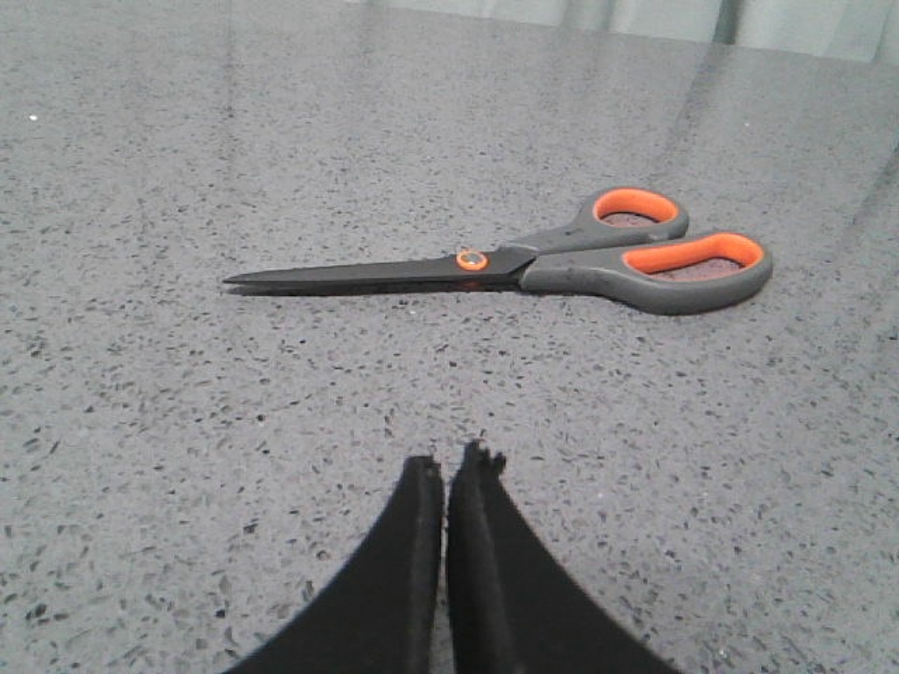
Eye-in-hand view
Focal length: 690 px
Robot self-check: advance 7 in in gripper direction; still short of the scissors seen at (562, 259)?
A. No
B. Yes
A
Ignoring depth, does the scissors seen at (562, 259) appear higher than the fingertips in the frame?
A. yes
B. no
A
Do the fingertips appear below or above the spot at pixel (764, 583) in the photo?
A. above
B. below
A
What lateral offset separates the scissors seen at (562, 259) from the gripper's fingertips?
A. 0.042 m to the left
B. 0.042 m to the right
B
